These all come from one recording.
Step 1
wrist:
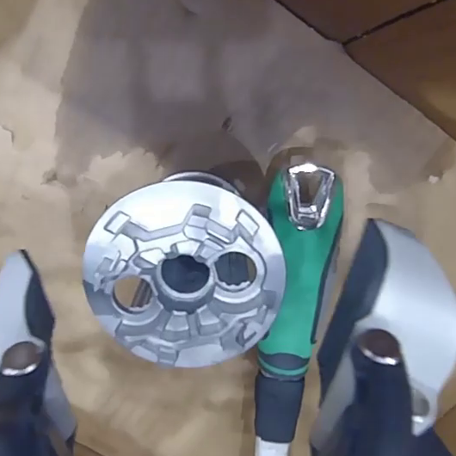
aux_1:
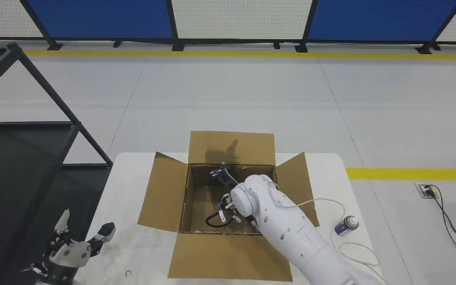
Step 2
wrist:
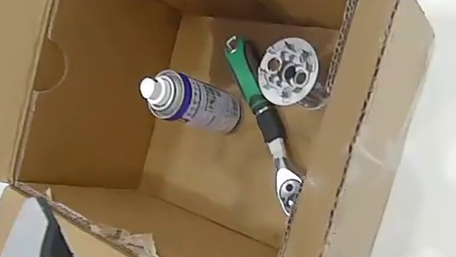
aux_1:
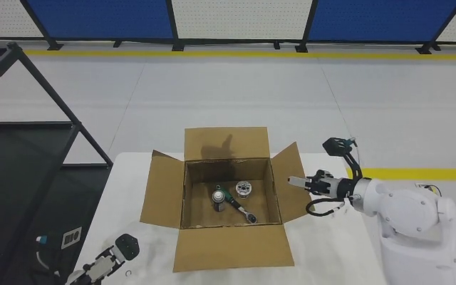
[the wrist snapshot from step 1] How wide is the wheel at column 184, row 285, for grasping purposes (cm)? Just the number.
5.5
